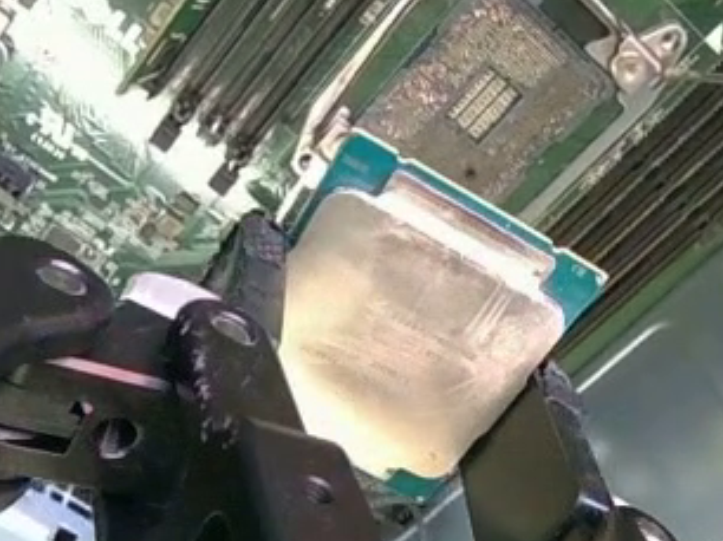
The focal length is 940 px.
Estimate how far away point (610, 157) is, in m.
0.28
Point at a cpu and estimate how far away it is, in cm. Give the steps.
Pixel: (419, 320)
Edge pixels: (286, 252), (517, 391)
Apparent span = sqrt((517 - 286)**2 + (391 - 252)**2) = 270 px
Physical span ~ 4.2 cm
Depth = focal length * physical span / apparent span = 940 * 4.2 / 270 = 14.6 cm
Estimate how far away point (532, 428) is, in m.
0.14
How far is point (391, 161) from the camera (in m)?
0.13
